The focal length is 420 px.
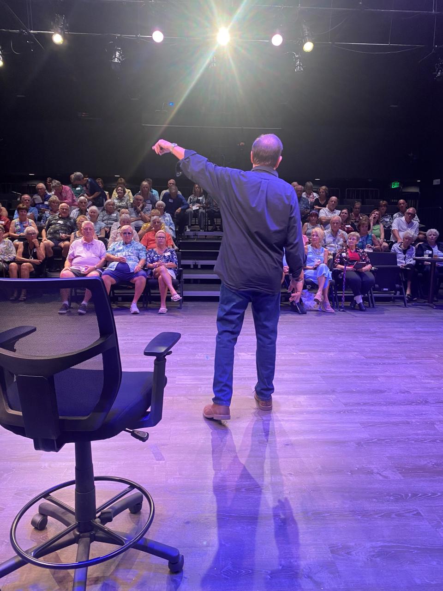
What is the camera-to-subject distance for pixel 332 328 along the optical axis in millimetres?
4652

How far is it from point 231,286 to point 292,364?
137cm

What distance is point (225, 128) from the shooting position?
41.0ft

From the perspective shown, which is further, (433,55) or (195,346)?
(433,55)

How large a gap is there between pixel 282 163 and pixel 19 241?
8989 millimetres

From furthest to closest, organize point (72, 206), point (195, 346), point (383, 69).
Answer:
point (383, 69) → point (72, 206) → point (195, 346)

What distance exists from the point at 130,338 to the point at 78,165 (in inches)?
410

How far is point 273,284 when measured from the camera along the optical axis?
2.28 metres

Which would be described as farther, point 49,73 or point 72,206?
point 49,73

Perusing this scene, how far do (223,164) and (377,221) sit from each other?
518 centimetres

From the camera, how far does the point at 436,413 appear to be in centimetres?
254

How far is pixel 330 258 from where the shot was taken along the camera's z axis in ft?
20.2

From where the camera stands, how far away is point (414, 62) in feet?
31.0

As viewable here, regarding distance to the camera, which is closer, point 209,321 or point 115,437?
point 115,437

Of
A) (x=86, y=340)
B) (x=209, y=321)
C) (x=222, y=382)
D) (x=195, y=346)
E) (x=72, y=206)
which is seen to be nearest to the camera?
(x=86, y=340)

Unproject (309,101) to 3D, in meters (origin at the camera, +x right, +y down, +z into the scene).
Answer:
(2.48, -5.45, 11.70)

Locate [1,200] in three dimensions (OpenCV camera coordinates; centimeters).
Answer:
(-497, -215, 943)

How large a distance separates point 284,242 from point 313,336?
2203mm

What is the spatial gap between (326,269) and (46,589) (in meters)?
5.00

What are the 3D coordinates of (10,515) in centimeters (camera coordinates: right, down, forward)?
(-82, 85, 161)

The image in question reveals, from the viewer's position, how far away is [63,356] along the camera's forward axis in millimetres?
1213

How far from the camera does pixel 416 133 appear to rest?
461 inches

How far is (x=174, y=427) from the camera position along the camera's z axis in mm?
2342
